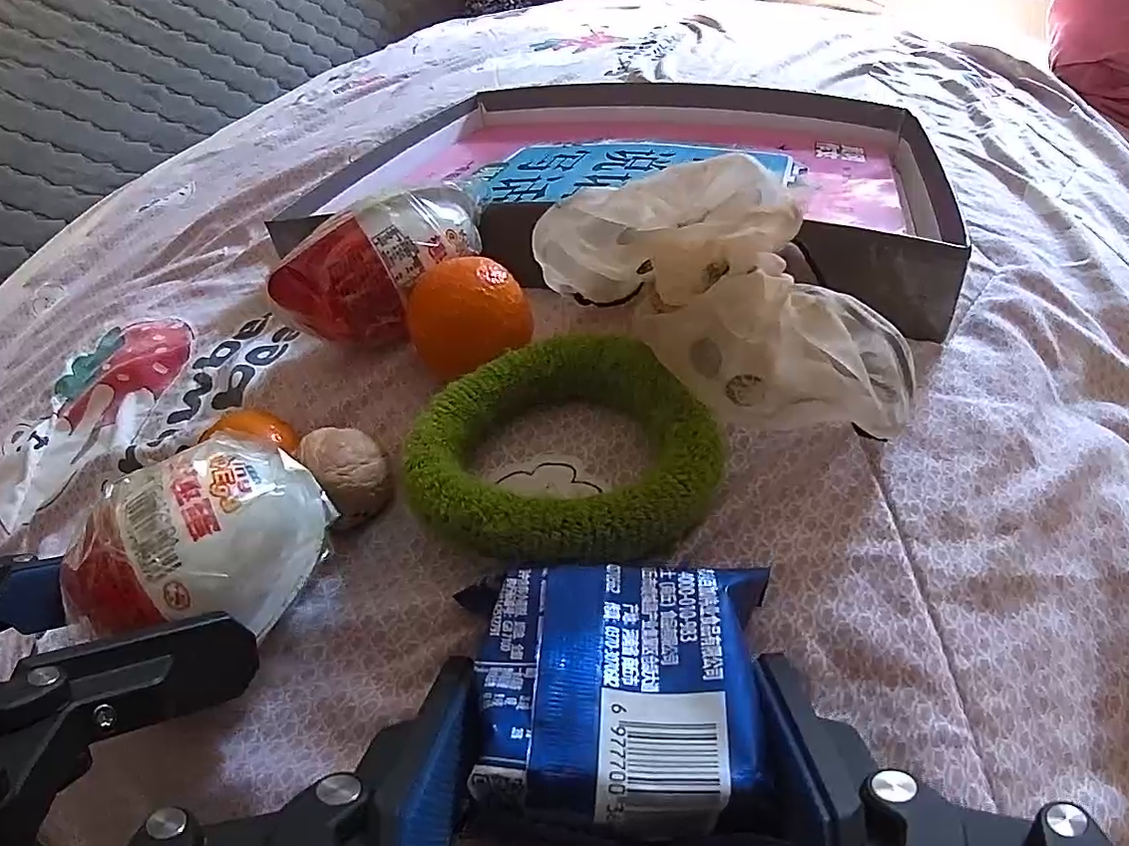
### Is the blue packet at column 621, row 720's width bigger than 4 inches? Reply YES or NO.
NO

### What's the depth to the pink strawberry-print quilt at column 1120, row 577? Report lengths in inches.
approx. 5 inches

